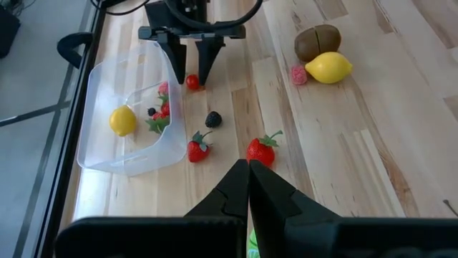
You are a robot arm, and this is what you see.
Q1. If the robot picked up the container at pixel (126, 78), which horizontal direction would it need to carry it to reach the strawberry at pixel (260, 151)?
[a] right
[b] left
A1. [a] right

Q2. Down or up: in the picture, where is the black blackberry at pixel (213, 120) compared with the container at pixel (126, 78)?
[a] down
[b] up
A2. [a] down

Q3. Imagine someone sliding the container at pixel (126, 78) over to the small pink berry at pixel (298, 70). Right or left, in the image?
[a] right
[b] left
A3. [a] right

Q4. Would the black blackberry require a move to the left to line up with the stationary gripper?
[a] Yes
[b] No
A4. [b] No

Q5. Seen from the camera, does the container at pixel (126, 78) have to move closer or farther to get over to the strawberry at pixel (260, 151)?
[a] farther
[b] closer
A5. [b] closer

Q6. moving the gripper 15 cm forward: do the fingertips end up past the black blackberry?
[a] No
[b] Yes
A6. [a] No

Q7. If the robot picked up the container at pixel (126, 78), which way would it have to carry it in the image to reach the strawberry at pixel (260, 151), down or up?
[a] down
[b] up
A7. [a] down

